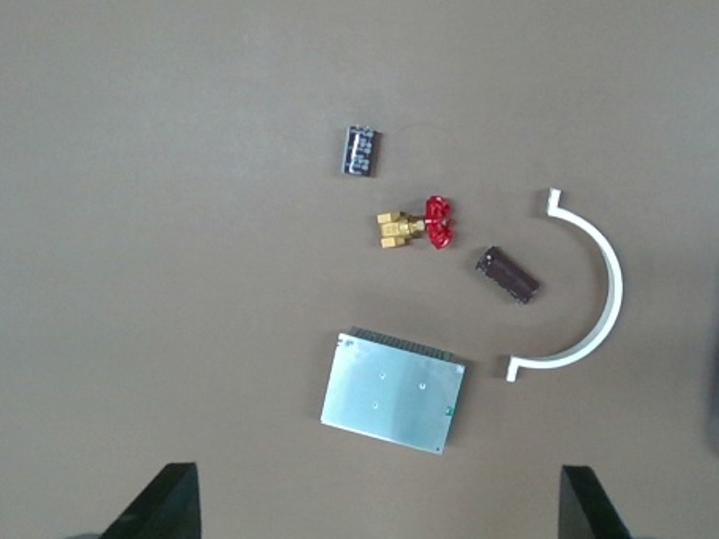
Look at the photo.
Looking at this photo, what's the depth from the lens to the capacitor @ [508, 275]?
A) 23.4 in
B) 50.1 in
A
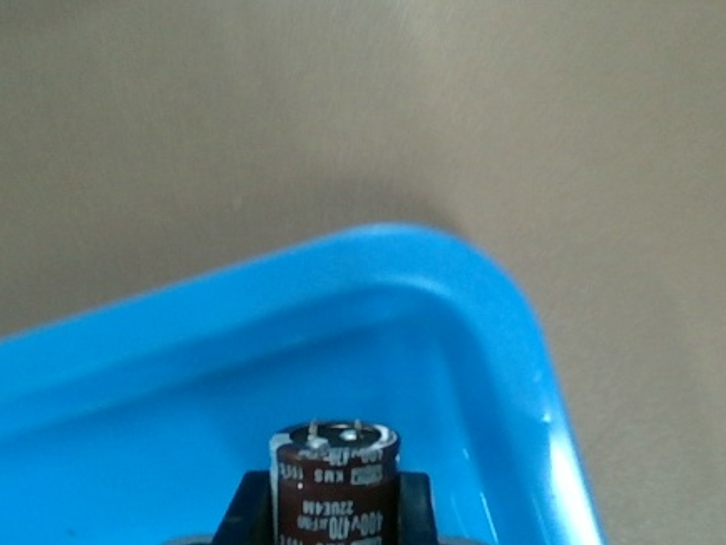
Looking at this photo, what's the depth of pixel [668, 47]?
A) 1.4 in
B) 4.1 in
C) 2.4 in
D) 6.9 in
D
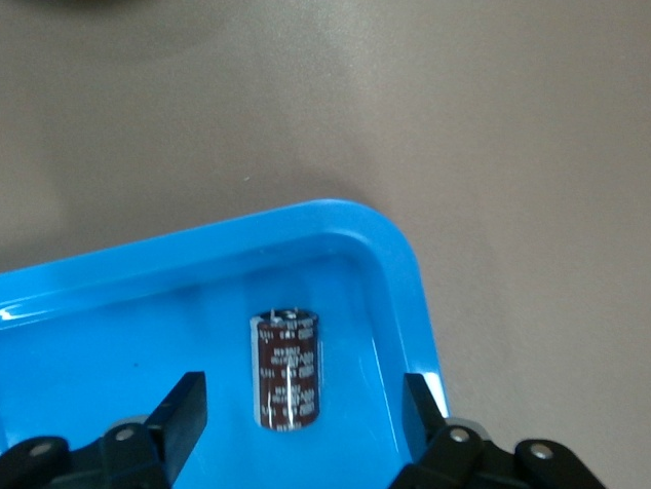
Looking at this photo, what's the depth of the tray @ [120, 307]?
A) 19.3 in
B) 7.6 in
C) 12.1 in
B
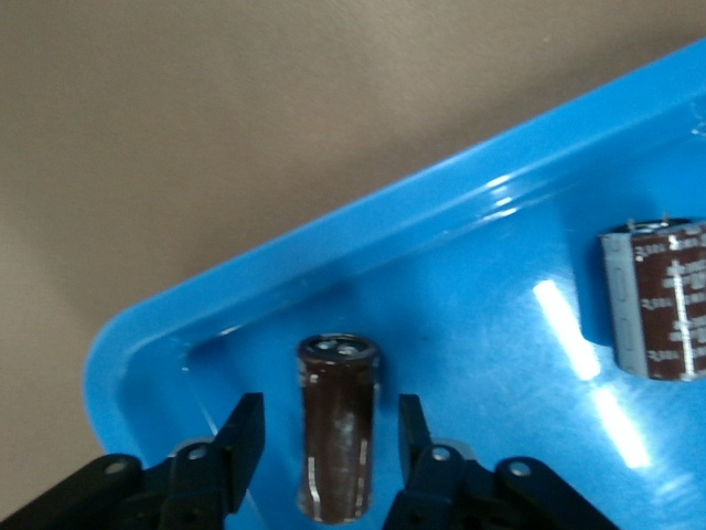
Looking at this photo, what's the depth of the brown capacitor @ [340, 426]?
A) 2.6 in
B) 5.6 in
B
